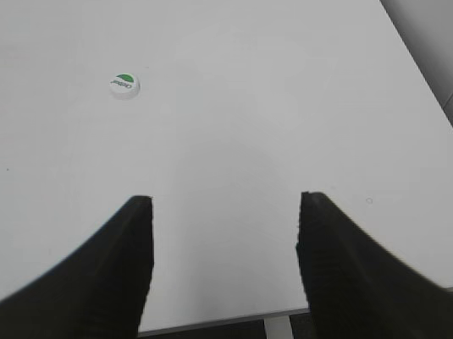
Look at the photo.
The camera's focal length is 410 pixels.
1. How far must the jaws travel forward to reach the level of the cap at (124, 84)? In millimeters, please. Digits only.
329
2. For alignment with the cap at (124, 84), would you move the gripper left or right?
left
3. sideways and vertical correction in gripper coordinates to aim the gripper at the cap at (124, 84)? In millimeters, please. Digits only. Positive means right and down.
[-105, 58]
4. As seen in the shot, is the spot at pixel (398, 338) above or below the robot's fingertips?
below
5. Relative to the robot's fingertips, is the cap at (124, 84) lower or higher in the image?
higher
